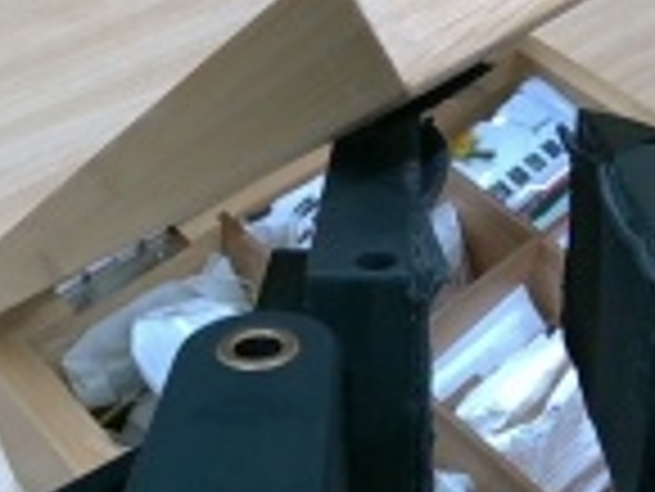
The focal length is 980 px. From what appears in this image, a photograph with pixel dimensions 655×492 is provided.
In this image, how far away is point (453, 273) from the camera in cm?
29.6

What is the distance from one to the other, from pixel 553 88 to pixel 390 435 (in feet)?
0.96

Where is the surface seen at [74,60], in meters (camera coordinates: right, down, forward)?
(-0.115, -0.086, 0.464)

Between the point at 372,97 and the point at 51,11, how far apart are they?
1.425 ft

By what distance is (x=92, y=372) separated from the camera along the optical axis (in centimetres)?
28.3

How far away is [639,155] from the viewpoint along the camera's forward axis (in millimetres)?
98

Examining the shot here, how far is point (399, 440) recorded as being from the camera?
0.08 metres

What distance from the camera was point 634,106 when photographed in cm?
34.6

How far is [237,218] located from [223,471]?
0.771 ft

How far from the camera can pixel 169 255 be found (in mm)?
291

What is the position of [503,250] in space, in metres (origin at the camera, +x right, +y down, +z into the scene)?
(0.056, 0.001, 0.309)

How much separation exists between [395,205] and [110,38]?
1.351 feet

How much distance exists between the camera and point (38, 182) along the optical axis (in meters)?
0.41

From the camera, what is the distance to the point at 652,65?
48.0 centimetres

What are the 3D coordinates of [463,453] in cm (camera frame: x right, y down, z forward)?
(3.5, 5.3, 25.0)

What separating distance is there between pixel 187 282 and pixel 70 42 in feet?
0.73

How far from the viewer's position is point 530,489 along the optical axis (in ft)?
0.79

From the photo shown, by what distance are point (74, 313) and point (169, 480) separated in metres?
0.22
